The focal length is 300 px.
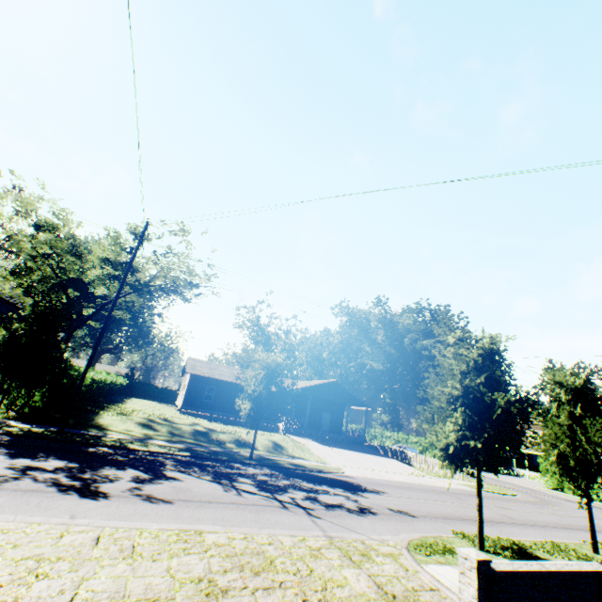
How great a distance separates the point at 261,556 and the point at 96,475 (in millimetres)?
6639

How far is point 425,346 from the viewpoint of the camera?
71.9 m

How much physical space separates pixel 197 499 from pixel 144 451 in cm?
703

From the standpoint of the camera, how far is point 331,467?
63.9 feet

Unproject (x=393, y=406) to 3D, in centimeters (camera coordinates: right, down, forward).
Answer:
(2380, 2718, 7731)

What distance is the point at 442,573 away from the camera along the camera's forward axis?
703 centimetres

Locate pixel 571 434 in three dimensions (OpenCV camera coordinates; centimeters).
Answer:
(1114, 548, 1240)

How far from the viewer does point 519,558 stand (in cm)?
894

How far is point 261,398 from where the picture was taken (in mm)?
17766

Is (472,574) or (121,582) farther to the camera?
(472,574)

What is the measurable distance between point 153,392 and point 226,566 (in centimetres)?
5184

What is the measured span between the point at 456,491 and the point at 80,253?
28946mm

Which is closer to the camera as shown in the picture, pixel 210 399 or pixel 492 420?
pixel 492 420

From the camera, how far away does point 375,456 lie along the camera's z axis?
2892 centimetres

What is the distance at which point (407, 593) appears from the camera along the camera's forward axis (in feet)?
19.7

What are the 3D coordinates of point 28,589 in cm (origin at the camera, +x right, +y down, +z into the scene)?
(-380, 402, 420)

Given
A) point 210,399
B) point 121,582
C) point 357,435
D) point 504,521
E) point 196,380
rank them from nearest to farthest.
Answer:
1. point 121,582
2. point 504,521
3. point 196,380
4. point 357,435
5. point 210,399

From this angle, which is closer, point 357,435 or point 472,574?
point 472,574

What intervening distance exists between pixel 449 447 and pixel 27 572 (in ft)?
35.3

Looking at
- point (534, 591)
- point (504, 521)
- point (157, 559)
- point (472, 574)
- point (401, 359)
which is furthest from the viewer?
point (401, 359)

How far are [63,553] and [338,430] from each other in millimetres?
36976

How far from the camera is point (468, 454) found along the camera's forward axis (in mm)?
9555

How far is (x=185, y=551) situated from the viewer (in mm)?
5879
